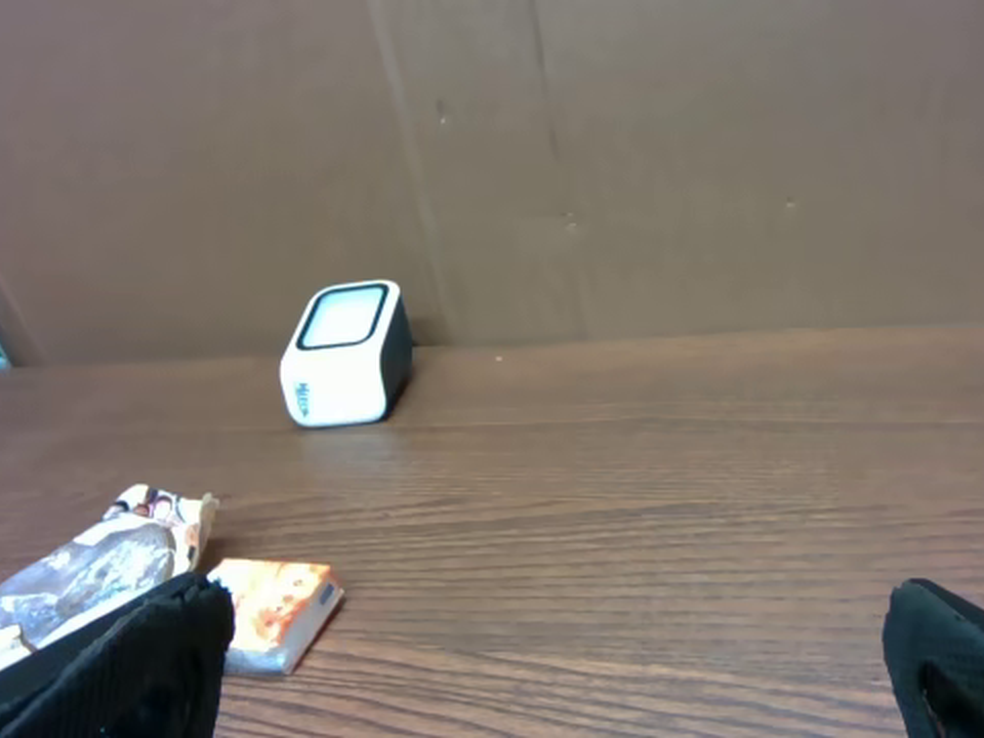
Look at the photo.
In this image, how far are the gripper's fingertips from the packet at pixel (140, 546) in millimeters? Tell me briefly. 403 millimetres away.
